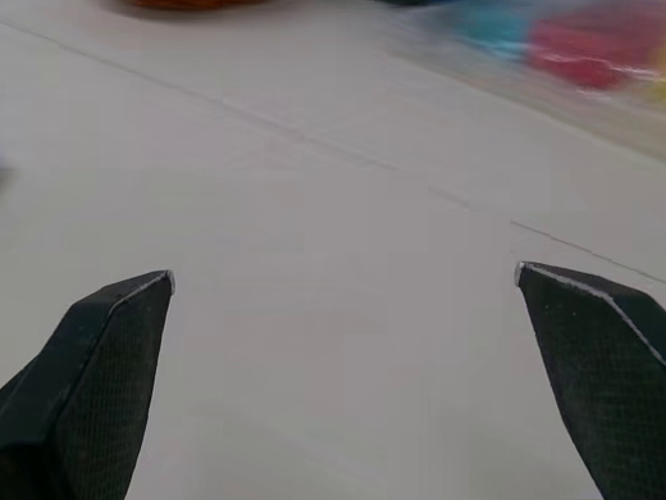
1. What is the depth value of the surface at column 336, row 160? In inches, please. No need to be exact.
13
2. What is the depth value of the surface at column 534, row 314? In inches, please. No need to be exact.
4
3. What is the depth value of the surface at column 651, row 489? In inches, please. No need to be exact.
3
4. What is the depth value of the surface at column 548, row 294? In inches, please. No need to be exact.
4
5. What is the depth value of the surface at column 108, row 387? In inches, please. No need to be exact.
3
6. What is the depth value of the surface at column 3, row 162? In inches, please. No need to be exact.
11
